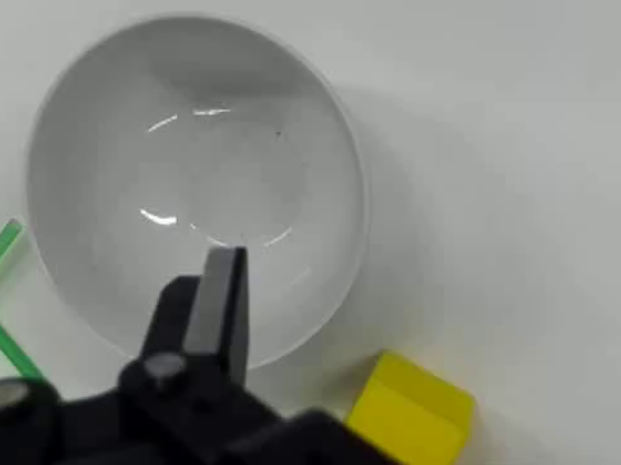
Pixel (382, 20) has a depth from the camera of 0.416 m.
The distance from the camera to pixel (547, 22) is 0.399 m.
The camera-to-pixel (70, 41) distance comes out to 0.450 m.
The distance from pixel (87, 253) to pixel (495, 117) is 0.202 m.
